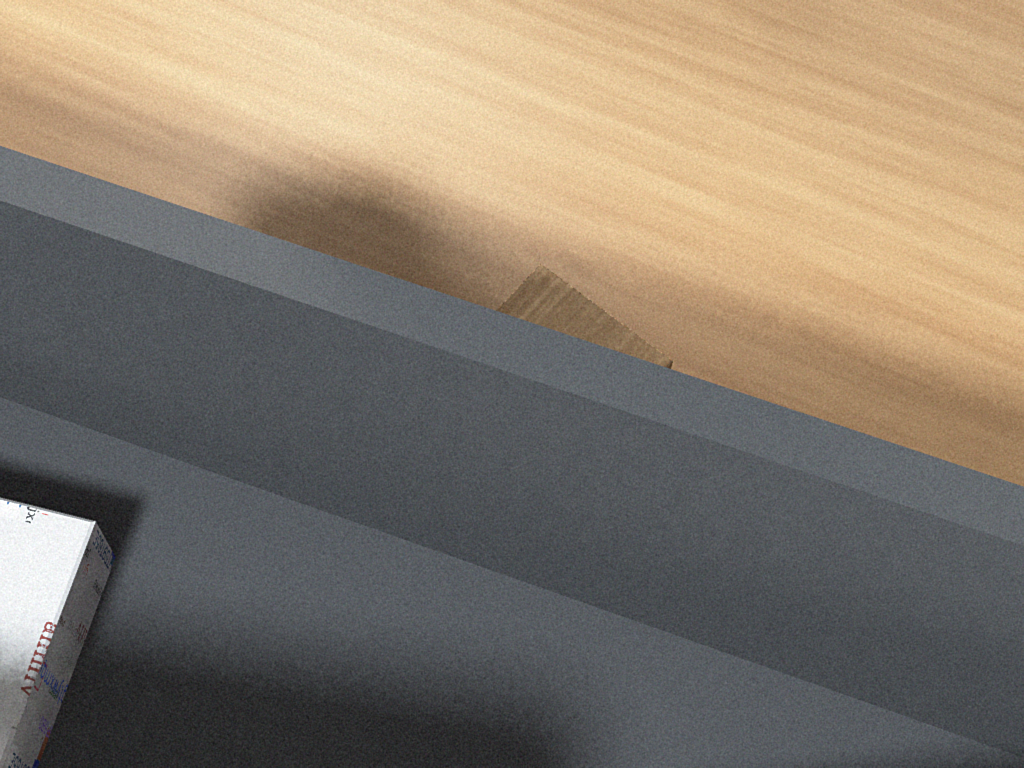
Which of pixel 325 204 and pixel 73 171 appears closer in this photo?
pixel 73 171

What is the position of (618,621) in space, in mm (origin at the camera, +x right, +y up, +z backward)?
(27, -59, -420)

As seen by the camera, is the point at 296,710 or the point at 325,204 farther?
the point at 325,204

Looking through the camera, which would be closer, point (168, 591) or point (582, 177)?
point (168, 591)

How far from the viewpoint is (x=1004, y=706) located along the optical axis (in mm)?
382

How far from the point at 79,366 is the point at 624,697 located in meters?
0.154

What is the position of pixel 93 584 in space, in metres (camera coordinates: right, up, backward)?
(-0.102, -0.049, -0.409)

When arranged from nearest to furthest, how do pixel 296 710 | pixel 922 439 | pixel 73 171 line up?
pixel 73 171
pixel 296 710
pixel 922 439

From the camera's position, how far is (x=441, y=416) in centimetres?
34.9

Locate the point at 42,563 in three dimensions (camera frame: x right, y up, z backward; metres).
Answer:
(-0.110, -0.042, -0.394)

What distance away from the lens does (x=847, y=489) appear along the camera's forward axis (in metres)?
0.312

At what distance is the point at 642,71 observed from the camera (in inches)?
19.47

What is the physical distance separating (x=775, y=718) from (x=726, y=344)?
10.3 centimetres

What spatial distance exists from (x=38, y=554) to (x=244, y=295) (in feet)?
0.341

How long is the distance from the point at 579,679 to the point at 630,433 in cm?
11.0

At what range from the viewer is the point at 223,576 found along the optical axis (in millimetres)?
422

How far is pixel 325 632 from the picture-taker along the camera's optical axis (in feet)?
1.367

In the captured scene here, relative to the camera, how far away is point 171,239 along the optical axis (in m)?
0.329

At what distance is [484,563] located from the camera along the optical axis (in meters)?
0.422

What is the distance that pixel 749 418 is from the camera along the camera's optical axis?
1.037 feet

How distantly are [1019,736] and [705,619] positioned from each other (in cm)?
7.8

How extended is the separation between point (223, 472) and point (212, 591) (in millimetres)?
31

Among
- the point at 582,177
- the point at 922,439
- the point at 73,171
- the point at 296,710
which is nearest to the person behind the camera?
the point at 73,171
